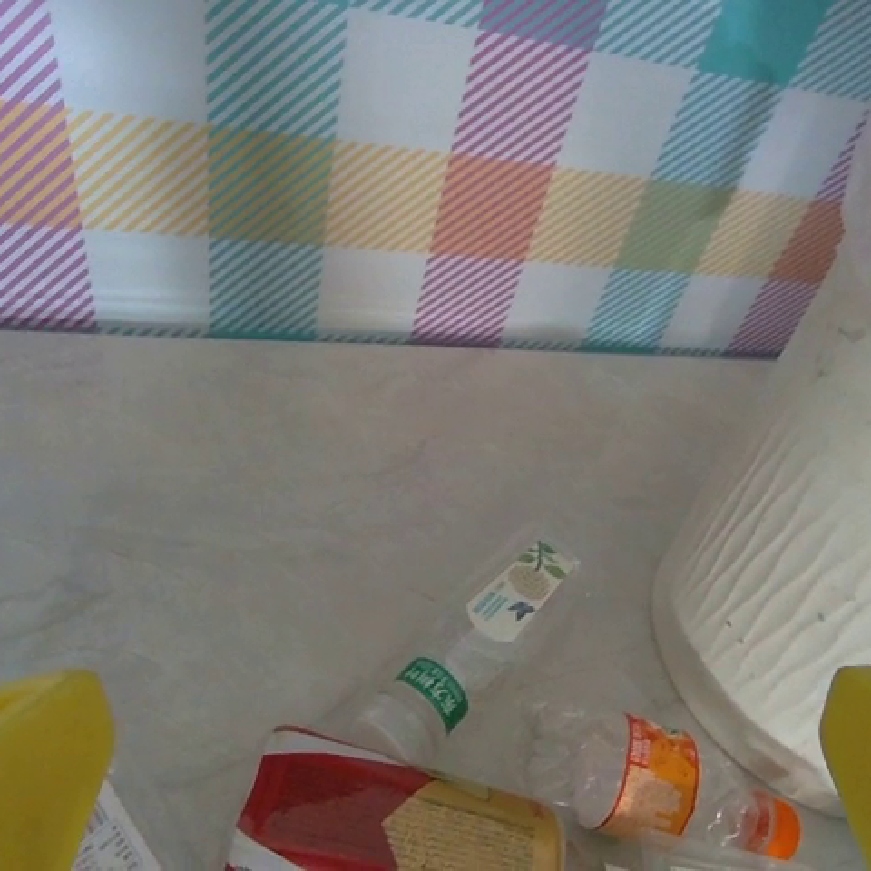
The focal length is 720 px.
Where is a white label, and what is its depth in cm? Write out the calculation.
Location: (508, 603)
Opposite edges: (503, 571), (540, 609)
Size in pixels = sqrt((540 - 503)**2 + (609 - 571)**2) = 53 px
Actual size ~ 2.9 cm
Distance = focal length * actual size / size in pixels = 720 * 2.9 / 53 = 39.4 cm
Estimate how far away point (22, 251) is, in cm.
51.6
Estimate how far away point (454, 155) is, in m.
0.541
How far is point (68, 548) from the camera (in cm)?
42.0
